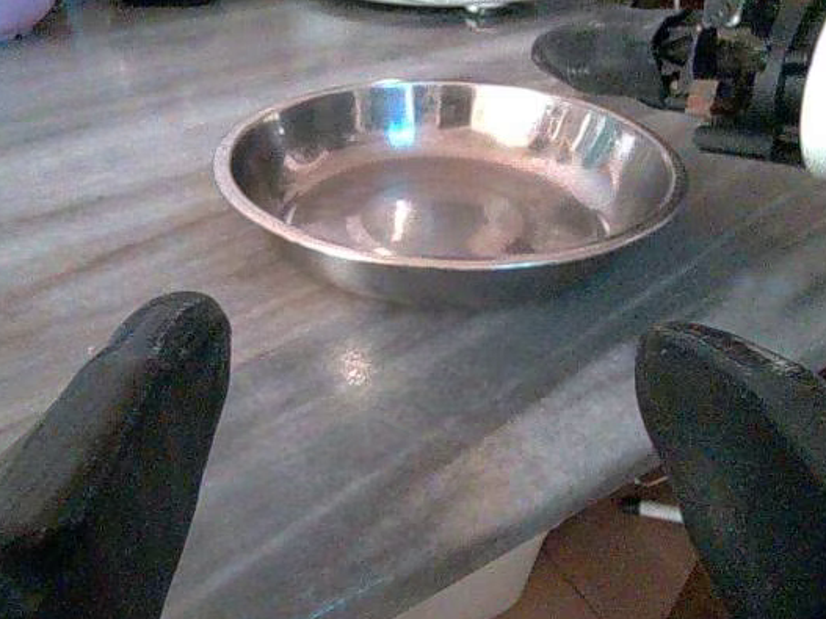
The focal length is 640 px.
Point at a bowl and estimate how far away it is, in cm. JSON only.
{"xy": [423, 191], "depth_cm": 24.8}
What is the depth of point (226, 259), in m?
0.21
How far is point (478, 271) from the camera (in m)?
0.16
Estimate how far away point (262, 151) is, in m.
0.24
